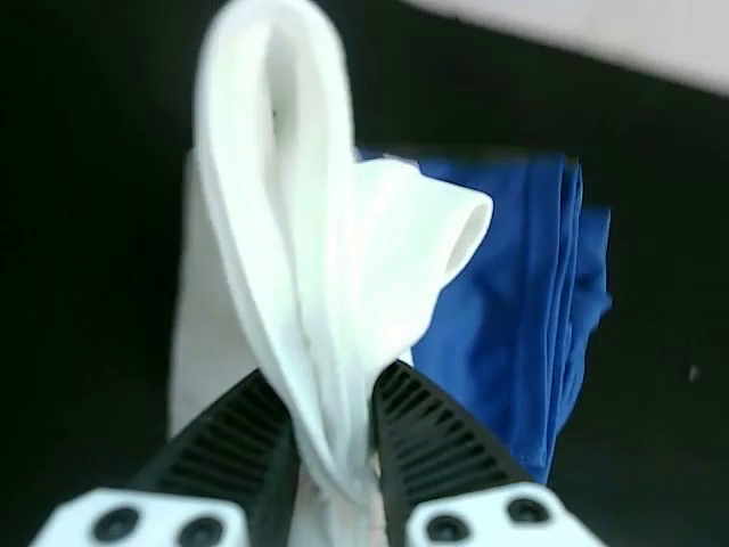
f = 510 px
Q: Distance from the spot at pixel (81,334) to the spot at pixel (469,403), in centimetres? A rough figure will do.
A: 20 cm.
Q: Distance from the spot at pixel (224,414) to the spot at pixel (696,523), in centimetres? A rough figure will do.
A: 34 cm.
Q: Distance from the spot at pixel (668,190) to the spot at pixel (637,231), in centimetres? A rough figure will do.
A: 4 cm.
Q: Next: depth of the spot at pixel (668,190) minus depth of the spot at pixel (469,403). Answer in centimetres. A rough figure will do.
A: 10 cm.
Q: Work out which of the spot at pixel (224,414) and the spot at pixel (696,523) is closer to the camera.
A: The spot at pixel (224,414).
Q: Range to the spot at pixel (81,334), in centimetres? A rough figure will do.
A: 26 cm.
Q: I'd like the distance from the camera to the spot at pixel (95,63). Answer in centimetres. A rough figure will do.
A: 28 cm.
